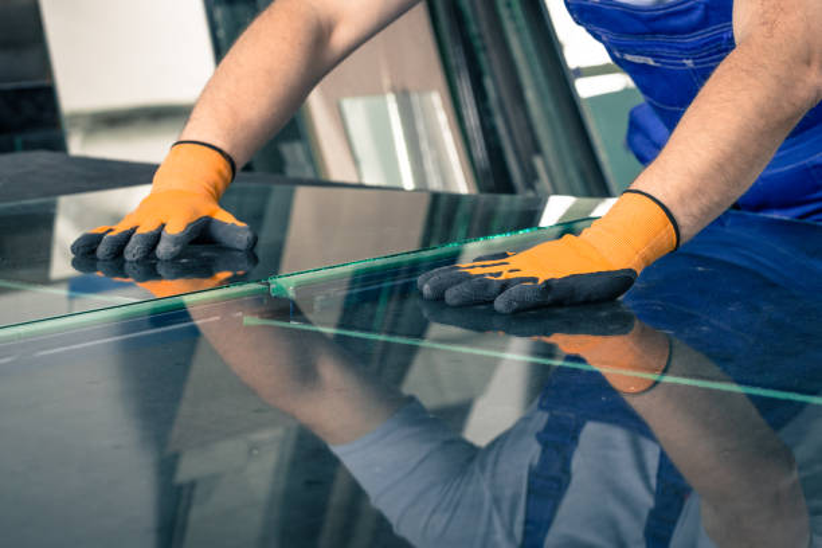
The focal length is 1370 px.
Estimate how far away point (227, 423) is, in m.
0.824
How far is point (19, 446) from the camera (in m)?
0.813
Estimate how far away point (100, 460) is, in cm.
78.9
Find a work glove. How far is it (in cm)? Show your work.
Pixel: (566, 263)
Edge pixels: (423, 296), (676, 229)
Apparent size = √((676 − 423)² + (296 − 229)²) = 262 px
Actual size ≈ 21.0 cm
Distance from the camera = focal length × actual size / apparent size = 1370 × 21.0 / 262 = 109.8 cm
